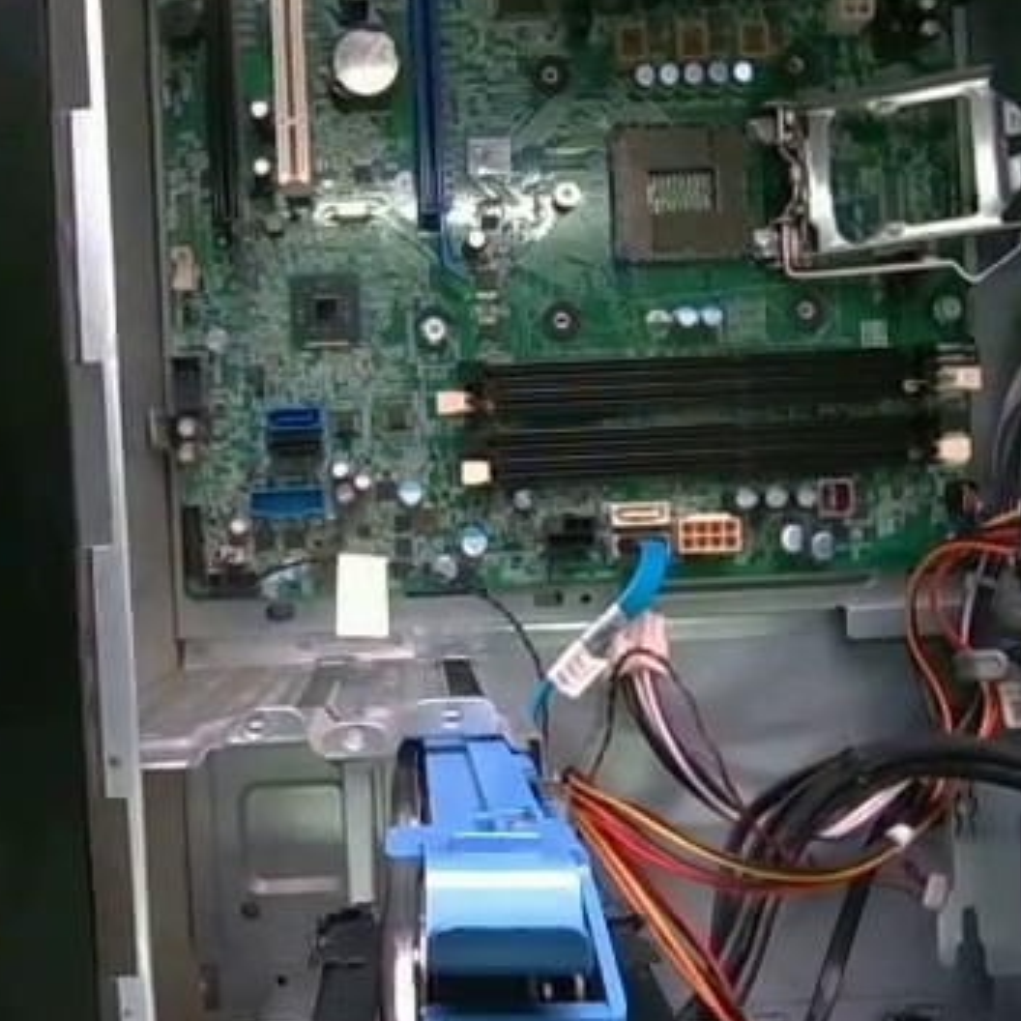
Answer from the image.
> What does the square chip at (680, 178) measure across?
roughly 41 mm
